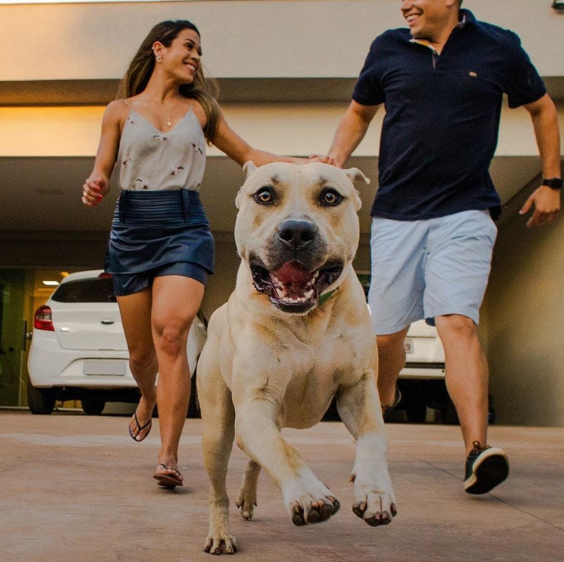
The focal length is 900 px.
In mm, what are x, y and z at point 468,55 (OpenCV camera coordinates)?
(875, -1062, 4210)

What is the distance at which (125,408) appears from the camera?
677 inches

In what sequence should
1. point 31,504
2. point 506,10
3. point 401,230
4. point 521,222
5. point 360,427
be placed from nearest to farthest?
point 360,427 → point 31,504 → point 401,230 → point 506,10 → point 521,222

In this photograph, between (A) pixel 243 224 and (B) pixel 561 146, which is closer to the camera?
(A) pixel 243 224

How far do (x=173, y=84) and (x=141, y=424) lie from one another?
5.69 feet

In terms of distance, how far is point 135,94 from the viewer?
4.66 m

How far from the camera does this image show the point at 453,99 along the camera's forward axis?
4.15m

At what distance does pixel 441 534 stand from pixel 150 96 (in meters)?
2.58

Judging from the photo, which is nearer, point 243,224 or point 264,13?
point 243,224

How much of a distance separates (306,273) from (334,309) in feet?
0.65

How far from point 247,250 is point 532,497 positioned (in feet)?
6.43

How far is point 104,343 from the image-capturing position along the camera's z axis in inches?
386

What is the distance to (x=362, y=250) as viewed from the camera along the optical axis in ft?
57.3

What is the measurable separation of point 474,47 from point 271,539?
8.36 ft

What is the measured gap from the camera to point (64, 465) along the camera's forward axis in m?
4.87

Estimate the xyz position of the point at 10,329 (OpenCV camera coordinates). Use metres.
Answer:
(-5.31, 0.95, 17.46)

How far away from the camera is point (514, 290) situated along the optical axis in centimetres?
1492

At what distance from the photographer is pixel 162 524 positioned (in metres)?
3.09

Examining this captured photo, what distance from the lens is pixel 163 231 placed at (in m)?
4.21

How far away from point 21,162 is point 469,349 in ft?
29.5

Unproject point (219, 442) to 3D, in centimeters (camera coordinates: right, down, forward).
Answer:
(-19, 50, 281)

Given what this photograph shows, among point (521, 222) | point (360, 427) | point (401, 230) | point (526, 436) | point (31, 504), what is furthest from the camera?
point (521, 222)

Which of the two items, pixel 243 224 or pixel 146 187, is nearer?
pixel 243 224
